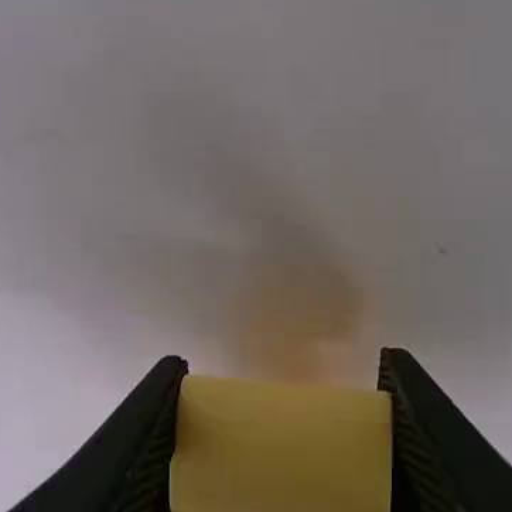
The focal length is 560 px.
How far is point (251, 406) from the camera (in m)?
0.081
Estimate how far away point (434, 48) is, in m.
0.072
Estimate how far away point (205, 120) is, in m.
0.082
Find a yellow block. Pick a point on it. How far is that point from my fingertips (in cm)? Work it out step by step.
Where the fingertips would meet: pixel (290, 383), depth ~ 9.5 cm
Yellow block: pixel (263, 449), depth ~ 7.8 cm
Forward = object depth - fingertip depth = 7.8 - 9.5 = -1.7 cm
Right of the fingertips ~ -0.4 cm
Down from the fingertips ~ 0.3 cm
Total distance = sqrt(forward**2 + right**2 + down**2) = sqrt((-1.7)**2 + (-0.4)**2 + 0.3**2) = 1.8 cm
